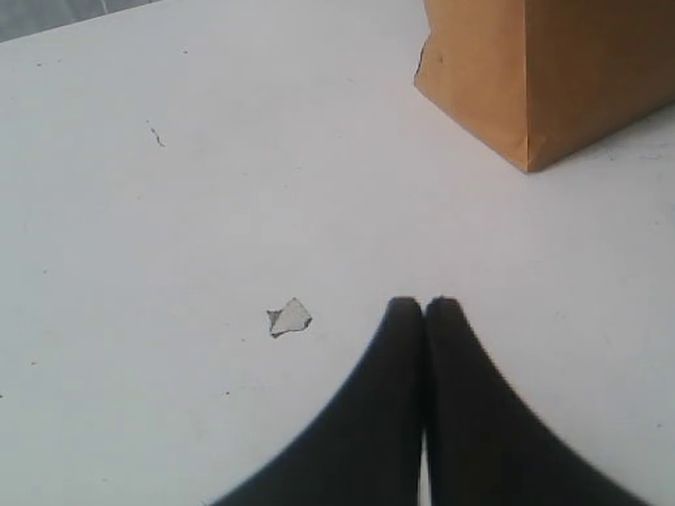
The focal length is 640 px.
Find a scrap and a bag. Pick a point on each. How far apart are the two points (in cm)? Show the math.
Scrap: pixel (289, 317), depth ≈ 32.1 cm
Bag: pixel (588, 7), depth ≈ 35.2 cm
Offset in the image plane ≈ 22.6 cm
Depth offset = 35.2 - 32.1 = 3.1 cm
Total distance = sqrt(offset in the image plane^2 + depth offset^2) = sqrt(22.6^2 + 3.1^2) = 22.8 cm
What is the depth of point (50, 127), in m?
0.490
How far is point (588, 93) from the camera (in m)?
0.386
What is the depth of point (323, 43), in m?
0.575
